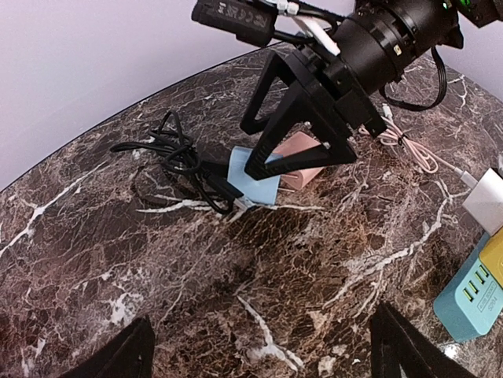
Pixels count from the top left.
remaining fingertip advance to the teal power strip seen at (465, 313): 2.8 centimeters
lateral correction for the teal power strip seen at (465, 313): right
